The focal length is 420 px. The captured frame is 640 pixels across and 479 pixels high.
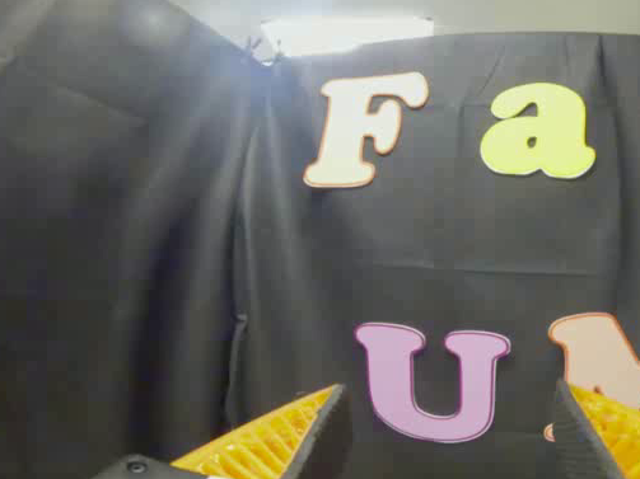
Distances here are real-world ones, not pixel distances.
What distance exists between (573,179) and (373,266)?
0.481 m

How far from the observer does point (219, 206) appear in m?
1.032

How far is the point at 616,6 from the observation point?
6.107 feet

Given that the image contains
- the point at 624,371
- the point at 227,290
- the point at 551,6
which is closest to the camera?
the point at 624,371

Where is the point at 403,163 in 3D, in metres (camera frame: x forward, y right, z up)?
(0.919, 0.186, 0.199)

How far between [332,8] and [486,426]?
3.029 m

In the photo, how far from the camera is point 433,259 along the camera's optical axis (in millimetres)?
843

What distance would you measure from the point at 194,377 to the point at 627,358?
93.7 centimetres

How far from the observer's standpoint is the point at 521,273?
74.3cm

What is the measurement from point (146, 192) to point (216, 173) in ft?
0.771

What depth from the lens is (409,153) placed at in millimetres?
918

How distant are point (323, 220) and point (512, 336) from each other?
1.707 feet

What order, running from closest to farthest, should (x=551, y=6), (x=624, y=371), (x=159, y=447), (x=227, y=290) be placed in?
(x=624, y=371) → (x=159, y=447) → (x=227, y=290) → (x=551, y=6)

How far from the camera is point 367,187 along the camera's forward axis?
95.1 centimetres

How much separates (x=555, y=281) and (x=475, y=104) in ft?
1.643

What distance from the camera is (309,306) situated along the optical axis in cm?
97.3

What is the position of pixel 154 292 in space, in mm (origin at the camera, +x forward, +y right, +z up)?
(849, -367, -129)

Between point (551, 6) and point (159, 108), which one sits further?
point (551, 6)

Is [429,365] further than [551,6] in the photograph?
No

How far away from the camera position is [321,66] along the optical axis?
111.4 cm

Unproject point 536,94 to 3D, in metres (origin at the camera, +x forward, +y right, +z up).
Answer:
(0.802, 0.471, 0.387)

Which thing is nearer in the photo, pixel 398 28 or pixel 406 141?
pixel 406 141

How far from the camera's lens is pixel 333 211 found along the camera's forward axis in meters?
0.982
